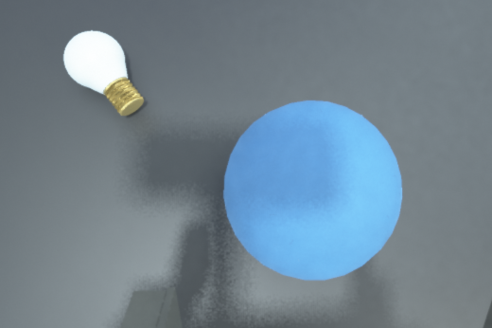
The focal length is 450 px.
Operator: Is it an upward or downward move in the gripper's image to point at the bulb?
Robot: Shift up.
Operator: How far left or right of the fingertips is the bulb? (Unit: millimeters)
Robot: Best guess: 83 mm left.
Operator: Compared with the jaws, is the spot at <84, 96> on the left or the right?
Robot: Easy: left.
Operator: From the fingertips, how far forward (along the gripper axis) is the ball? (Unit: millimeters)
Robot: 50 mm.
